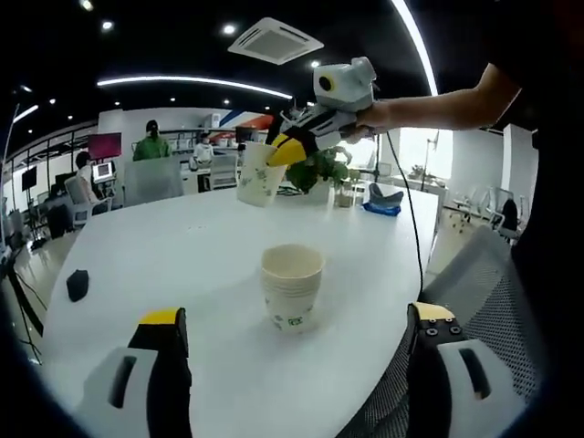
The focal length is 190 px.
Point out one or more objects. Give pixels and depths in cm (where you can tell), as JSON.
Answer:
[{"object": "white table", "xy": [165, 246], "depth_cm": 42.7}, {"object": "potted plant", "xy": [318, 169], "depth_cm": 82.7}, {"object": "mesh chair", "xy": [493, 302]}]

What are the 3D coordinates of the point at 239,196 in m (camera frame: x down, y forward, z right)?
(-0.031, 0.266, -0.080)

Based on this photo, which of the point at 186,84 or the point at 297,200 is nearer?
the point at 297,200

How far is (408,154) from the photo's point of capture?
4.599m

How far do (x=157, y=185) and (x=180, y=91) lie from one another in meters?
4.369

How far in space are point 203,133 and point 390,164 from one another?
5021 mm

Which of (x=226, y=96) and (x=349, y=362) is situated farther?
(x=226, y=96)

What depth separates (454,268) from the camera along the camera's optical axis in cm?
24.4

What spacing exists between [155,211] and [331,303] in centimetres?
84.4

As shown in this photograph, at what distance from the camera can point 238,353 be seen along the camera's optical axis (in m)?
0.188

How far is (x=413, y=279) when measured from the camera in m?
0.338

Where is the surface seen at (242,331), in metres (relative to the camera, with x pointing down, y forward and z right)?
(0.155, 0.224, -0.073)

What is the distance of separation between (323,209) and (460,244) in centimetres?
297.0

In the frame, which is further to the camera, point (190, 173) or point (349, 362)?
point (190, 173)

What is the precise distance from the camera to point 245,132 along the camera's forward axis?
12.781 feet

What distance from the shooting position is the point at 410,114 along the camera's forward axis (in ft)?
0.791

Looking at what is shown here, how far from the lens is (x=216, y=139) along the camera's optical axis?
4868mm

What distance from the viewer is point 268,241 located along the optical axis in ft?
1.652
